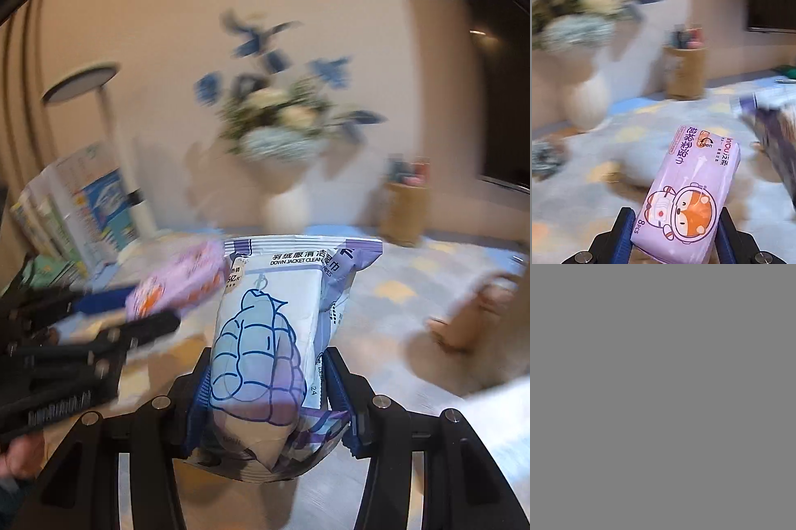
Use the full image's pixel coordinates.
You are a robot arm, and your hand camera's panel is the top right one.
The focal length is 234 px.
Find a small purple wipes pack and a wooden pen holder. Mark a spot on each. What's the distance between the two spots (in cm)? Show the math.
Small purple wipes pack: pixel (688, 200), depth ≈ 10.4 cm
Wooden pen holder: pixel (686, 74), depth ≈ 45.7 cm
Gap in the image plane ≈ 18.2 cm
Depth gap = 45.7 − 10.4 = 35.3 cm
Total distance = √(gap in the image plane² + depth gap²) = √(18.2² + 35.3²) = 39.7 cm
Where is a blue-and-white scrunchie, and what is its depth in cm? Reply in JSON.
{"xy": [542, 158], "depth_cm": 31.3}
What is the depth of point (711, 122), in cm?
41.7
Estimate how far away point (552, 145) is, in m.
0.319
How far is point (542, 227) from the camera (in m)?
0.253
